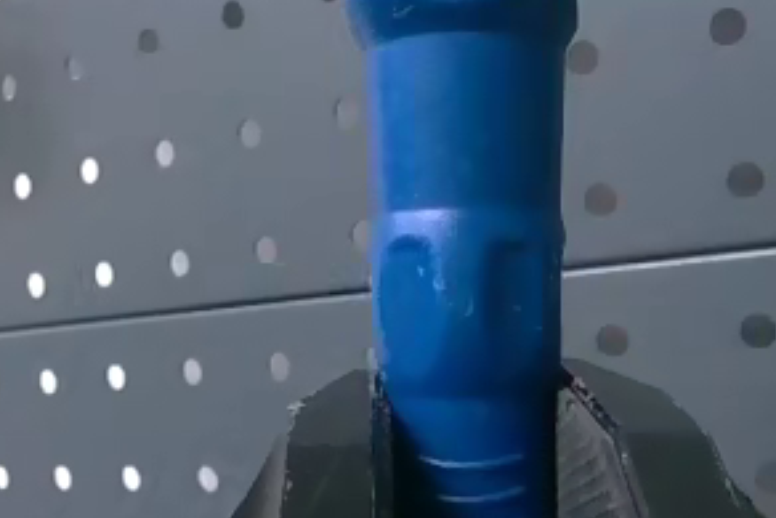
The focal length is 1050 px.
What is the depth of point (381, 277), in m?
0.094
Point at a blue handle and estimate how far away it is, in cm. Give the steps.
Pixel: (463, 6)
Edges: (373, 170), (559, 170)
Span in pixels = 559 - 373 = 186 px
Real span ≈ 1.6 cm
Depth = focal length · real span / span in pixels = 1050 · 1.6 / 186 = 9.0 cm
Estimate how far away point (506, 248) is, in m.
0.089
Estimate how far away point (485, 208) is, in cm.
8.9
